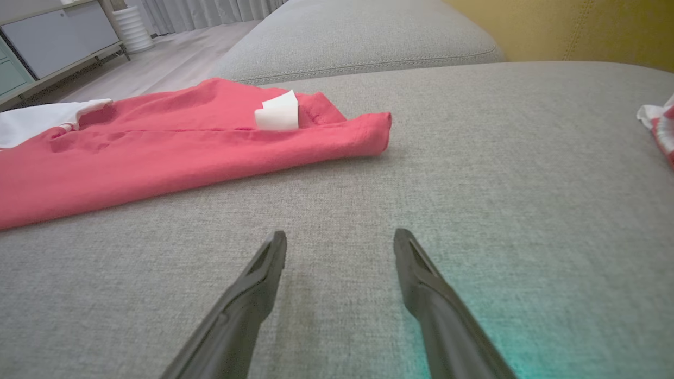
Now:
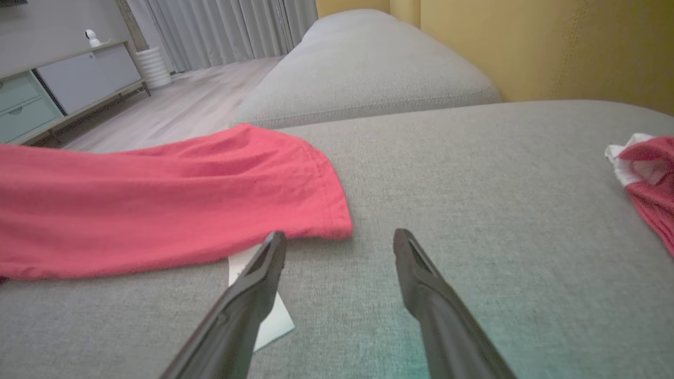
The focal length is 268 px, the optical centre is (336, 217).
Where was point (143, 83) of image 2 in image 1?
[121, 46]
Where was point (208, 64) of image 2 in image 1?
[192, 26]
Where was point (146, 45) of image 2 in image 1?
[124, 4]
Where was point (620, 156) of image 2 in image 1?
[666, 115]
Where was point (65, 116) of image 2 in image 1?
[36, 81]
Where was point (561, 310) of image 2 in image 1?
[602, 310]
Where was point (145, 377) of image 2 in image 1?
out of view
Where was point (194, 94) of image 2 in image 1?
[176, 58]
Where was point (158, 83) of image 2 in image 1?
[138, 46]
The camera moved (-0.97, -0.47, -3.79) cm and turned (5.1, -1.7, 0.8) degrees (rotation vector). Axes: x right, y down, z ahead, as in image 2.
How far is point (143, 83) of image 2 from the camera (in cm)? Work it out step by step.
In image 1: (121, 46)
Lens distortion: too large to triangulate
Depth ≈ 248.2 cm
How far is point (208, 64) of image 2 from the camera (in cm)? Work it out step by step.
In image 1: (192, 26)
Lens distortion: small
Corrected for the turn = (192, 26) rotated by (-5.1, 1.7, -0.8) degrees = (207, 64)
Shift in x = 207 - 208 = -1 px, too small to triangulate
Depth ≈ 329.9 cm
